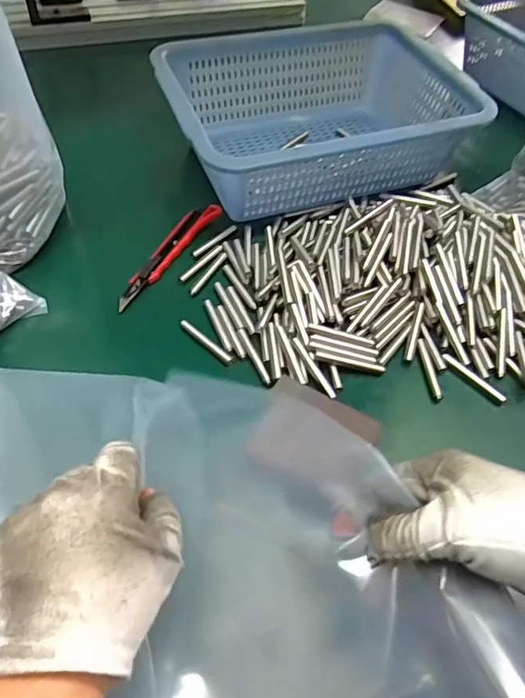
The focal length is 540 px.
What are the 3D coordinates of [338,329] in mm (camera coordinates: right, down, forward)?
(64, -16, 455)

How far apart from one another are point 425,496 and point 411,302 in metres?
0.241

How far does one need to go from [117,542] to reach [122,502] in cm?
1.8

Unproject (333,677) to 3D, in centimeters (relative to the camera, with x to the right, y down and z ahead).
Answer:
(3.6, 16.7, 27.4)

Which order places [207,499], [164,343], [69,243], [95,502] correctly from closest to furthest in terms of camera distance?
[95,502]
[207,499]
[164,343]
[69,243]

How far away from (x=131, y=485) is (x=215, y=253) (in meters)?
0.301

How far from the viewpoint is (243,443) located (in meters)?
0.309

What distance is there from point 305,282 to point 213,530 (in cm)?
24.1

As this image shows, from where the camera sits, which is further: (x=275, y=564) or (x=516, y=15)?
(x=516, y=15)

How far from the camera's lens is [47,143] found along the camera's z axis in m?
0.467

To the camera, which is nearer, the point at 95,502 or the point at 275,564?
the point at 95,502

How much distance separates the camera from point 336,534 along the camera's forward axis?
0.291m

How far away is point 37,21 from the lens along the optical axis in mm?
739

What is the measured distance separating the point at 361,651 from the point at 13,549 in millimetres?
175

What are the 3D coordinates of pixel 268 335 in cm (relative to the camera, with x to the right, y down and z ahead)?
(0.5, -1.1, 44.7)

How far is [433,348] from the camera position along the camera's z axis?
45.2 centimetres

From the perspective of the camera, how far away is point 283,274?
1.558 ft

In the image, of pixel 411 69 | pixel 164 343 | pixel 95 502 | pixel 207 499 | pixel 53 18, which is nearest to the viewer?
pixel 95 502

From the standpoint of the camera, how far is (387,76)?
657mm

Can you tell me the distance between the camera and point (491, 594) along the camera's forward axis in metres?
0.259

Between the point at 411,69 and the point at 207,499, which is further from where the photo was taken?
the point at 411,69

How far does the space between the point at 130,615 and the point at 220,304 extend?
28.7 centimetres

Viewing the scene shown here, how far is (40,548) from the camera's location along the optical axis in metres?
0.230
